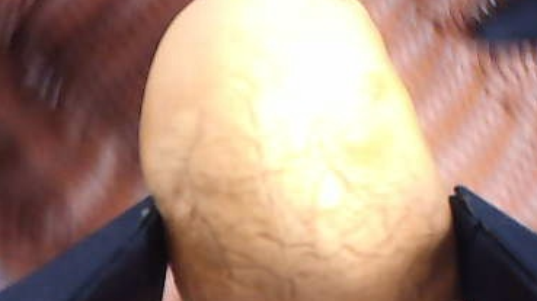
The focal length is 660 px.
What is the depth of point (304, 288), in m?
0.122
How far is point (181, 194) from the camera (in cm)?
12.7
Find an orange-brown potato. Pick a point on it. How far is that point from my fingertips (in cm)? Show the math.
Where the fingertips would meet: at (310, 211), depth ≈ 13.3 cm
Orange-brown potato: at (293, 192), depth ≈ 11.9 cm
Forward = object depth − fingertip depth = 11.9 − 13.3 = -1.4 cm
Right of the fingertips ≈ -0.3 cm
Down from the fingertips ≈ -0.6 cm
Straight-line distance = √(forward² + right² + down²) = √((-1.4)² + (-0.3)² + (-0.6)²) = 1.6 cm
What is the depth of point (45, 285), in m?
0.107
